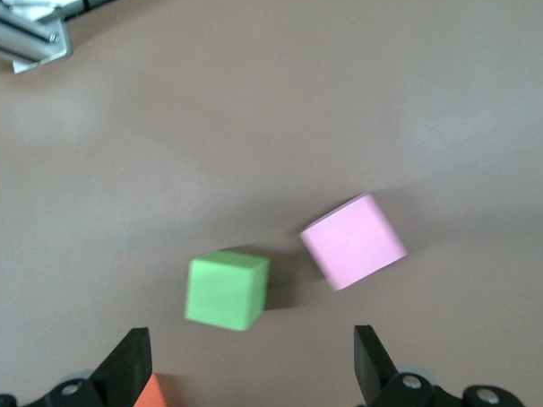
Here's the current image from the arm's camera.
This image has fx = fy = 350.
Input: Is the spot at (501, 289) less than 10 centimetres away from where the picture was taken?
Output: Nope
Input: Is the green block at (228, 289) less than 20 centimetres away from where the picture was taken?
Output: Nope
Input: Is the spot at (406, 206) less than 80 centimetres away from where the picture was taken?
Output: Yep
